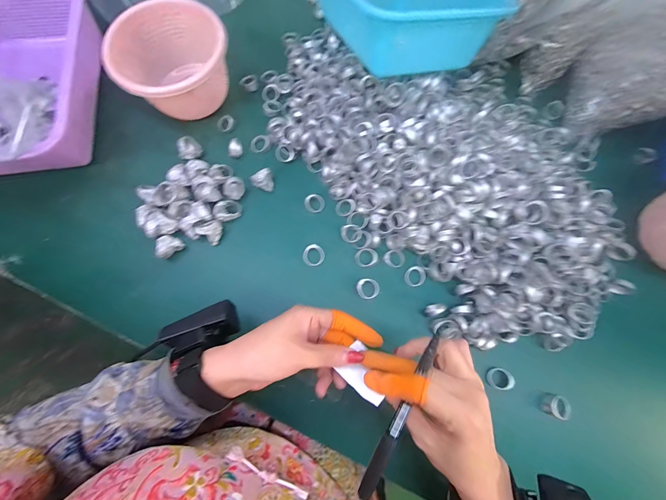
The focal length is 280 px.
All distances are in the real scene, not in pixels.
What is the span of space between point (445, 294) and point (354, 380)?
7.34 inches

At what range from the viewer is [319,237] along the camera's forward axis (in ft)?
1.285

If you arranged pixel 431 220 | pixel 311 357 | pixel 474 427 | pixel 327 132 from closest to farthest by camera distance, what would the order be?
pixel 474 427
pixel 311 357
pixel 431 220
pixel 327 132

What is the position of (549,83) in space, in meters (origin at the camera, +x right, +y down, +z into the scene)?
(0.337, -0.259, 0.436)

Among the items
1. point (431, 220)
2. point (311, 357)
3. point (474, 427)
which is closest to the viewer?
point (474, 427)

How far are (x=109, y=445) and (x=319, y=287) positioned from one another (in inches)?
10.09

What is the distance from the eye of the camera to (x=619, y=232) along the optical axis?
367mm

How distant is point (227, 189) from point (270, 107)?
5.90 inches

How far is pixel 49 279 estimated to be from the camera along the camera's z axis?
379 millimetres

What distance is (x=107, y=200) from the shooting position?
15.87 inches

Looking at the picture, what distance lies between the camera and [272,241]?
0.390 meters

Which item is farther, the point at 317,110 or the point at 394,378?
the point at 317,110

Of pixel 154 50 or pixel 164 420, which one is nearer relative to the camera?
pixel 164 420

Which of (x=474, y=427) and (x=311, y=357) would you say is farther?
(x=311, y=357)

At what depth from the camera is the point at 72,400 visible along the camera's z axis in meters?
0.257

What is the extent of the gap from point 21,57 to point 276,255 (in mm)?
535

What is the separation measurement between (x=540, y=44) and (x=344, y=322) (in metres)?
0.465

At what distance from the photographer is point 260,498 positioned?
218 mm

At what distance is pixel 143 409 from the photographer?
244 millimetres

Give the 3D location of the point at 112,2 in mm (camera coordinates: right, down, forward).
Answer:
(-331, -372, 420)

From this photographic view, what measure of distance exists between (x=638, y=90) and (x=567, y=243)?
0.240m

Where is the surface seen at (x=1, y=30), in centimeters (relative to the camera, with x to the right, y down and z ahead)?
(-51.5, -34.2, 43.6)

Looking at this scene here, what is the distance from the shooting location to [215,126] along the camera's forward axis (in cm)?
42.0
